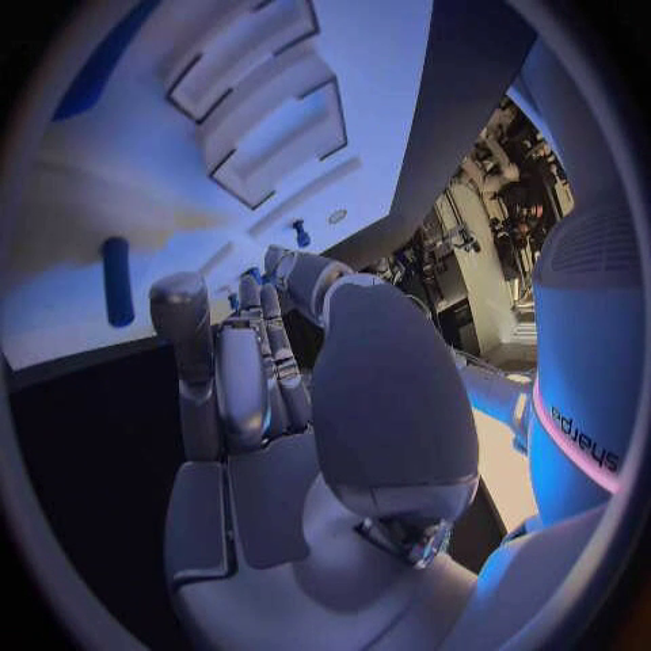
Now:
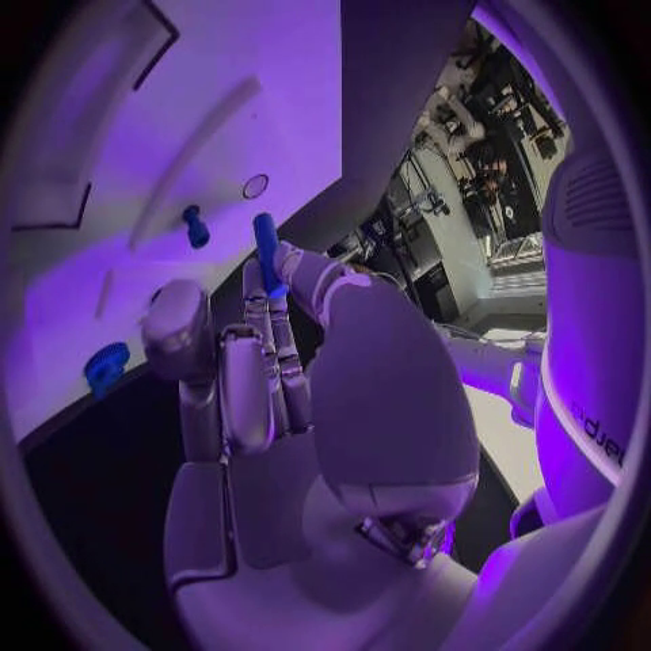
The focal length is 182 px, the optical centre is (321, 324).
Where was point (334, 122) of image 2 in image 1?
[393, 182]
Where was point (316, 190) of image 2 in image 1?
[370, 223]
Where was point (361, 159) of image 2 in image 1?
[405, 204]
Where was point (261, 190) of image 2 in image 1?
[339, 219]
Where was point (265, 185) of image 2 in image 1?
[343, 216]
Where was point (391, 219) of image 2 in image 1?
[422, 249]
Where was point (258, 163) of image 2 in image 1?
[344, 203]
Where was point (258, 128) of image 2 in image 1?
[351, 184]
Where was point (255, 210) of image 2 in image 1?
[330, 231]
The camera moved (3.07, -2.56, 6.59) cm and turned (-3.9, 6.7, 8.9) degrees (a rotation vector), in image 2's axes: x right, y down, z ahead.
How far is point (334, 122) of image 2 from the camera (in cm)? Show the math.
In image 1: (393, 182)
Lens distortion: too large to triangulate
Estimated depth ≈ 11.3 cm
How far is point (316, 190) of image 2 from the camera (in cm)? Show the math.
In image 1: (370, 223)
Lens distortion: too large to triangulate
Estimated depth ≈ 20.3 cm
